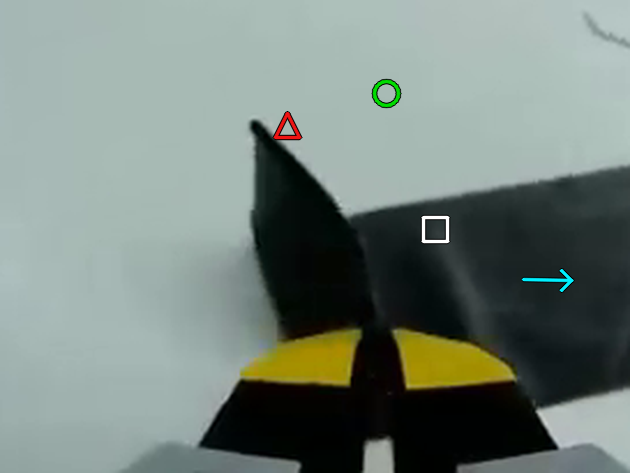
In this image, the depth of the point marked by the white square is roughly 22.5 centimeters.
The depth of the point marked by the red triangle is 26.8 centimeters.
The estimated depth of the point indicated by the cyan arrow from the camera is 21.0 centimeters.
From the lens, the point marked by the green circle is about 29.7 centimeters away.
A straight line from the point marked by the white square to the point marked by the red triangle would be 10.2 centimeters long.
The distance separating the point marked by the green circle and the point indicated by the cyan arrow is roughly 16.2 centimeters.
